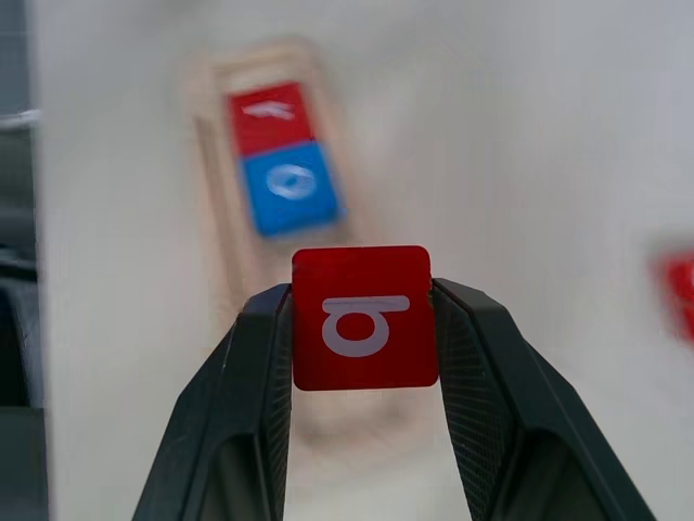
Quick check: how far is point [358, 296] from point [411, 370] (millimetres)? Somewhere around 20 mm.
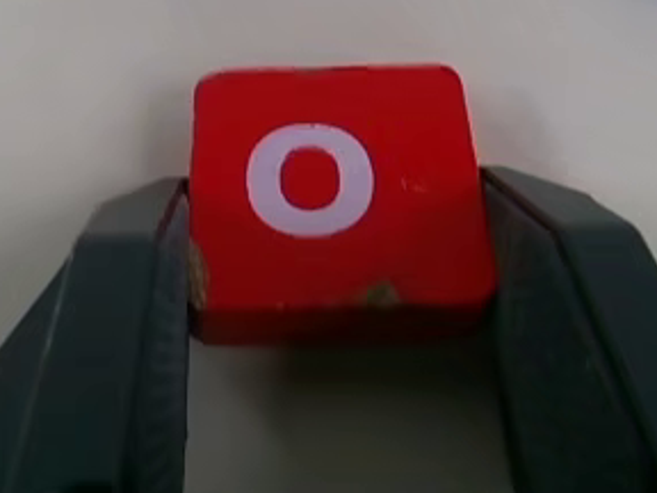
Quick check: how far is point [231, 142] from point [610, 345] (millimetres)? Somewhere around 47 mm.
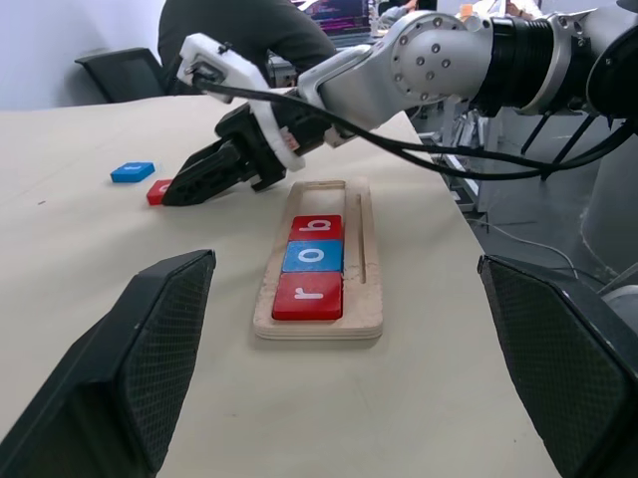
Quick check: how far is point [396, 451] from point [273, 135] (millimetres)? Somewhere around 210 mm.
